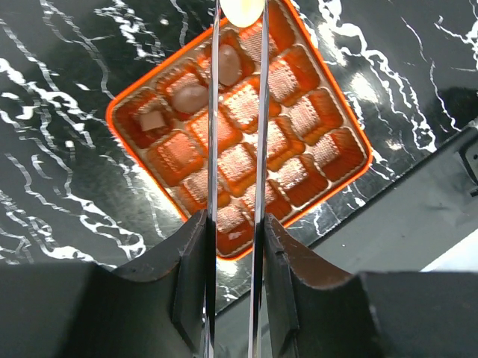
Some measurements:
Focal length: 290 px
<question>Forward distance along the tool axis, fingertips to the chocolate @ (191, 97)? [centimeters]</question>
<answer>Roughly 15.5 centimeters.</answer>
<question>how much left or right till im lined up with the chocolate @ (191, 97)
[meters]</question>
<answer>My estimate is 0.045 meters to the left.</answer>
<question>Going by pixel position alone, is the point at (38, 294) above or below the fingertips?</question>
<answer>The point at (38, 294) appears below the fingertips in the shot.</answer>
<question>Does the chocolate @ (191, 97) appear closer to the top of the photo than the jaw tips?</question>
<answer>Yes.</answer>
